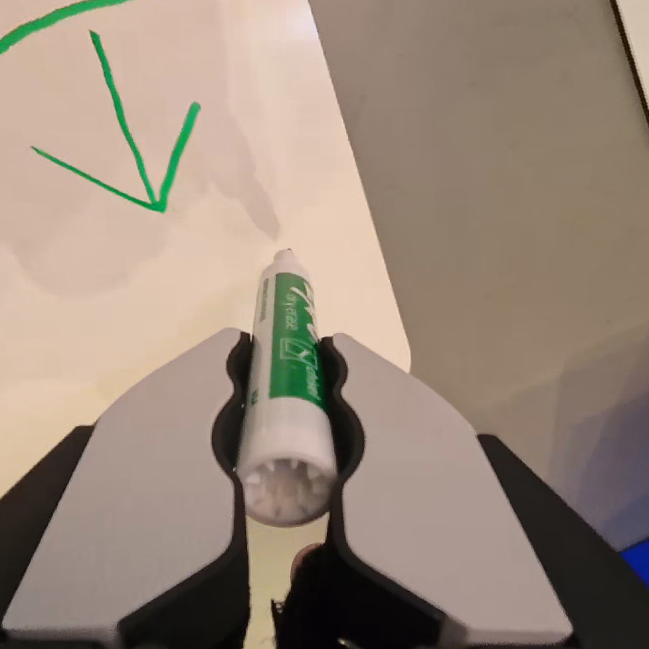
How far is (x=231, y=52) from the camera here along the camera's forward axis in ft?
0.607

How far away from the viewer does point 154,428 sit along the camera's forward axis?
91mm

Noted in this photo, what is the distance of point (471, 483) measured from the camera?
84mm

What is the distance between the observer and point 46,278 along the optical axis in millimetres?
178

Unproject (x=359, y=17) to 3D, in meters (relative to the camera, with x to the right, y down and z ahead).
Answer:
(0.010, -0.104, 0.197)

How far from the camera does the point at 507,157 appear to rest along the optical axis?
226 mm

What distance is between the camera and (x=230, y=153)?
0.626ft

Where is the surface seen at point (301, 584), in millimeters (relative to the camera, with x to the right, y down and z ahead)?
(-12, 118, 230)

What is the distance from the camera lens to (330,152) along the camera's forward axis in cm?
20.2

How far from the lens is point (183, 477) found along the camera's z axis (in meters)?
0.081

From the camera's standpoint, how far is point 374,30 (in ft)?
0.655

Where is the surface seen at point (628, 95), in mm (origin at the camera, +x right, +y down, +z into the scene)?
(122, -91, 238)
